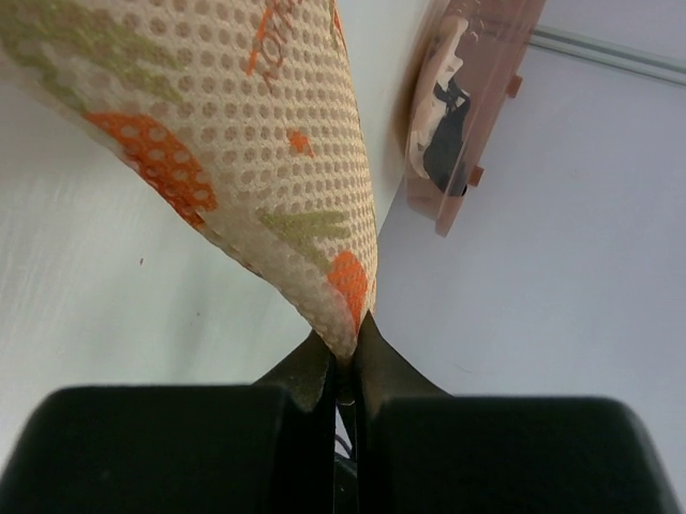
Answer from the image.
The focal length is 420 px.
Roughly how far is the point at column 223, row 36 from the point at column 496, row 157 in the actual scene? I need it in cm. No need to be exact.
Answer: Just about 78 centimetres.
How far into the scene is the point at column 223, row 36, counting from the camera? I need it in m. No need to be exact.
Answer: I'd say 0.07 metres.
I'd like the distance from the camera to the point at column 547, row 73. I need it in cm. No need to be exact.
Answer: The depth is 76 centimetres.
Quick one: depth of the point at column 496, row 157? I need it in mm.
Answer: I'd say 778 millimetres.
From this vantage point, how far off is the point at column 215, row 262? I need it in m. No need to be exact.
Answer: 0.29 metres or so.
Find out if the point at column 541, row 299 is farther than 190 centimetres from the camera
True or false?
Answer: False
